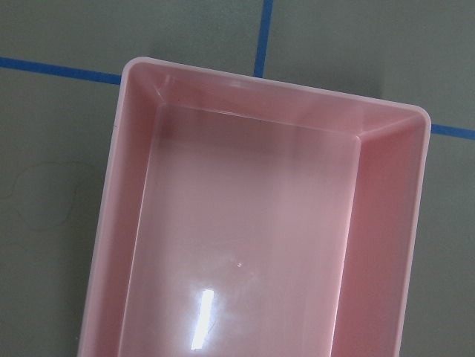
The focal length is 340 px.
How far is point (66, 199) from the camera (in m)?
0.351
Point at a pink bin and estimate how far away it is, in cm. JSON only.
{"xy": [252, 237], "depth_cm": 36.5}
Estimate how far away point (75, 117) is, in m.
0.352
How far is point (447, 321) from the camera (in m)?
0.385
